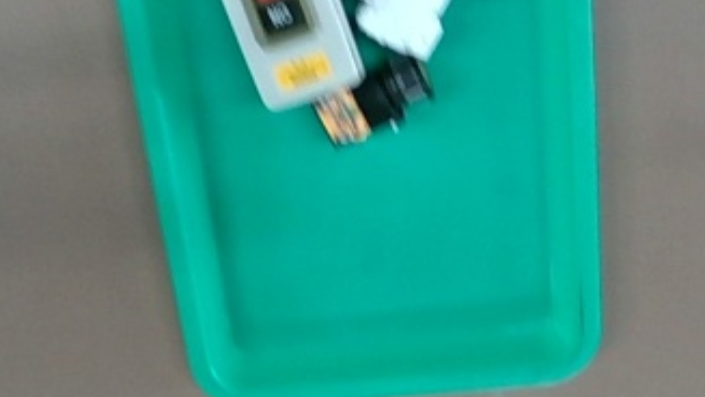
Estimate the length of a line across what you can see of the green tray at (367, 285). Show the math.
Physical span ≈ 26.4 cm
Opposite edges: (144, 151), (595, 106)
Span in pixels = √((595 - 144)² + (151 - 106)²) = 453 px
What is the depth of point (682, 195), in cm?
52.4
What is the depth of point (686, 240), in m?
0.534
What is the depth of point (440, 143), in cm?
51.7
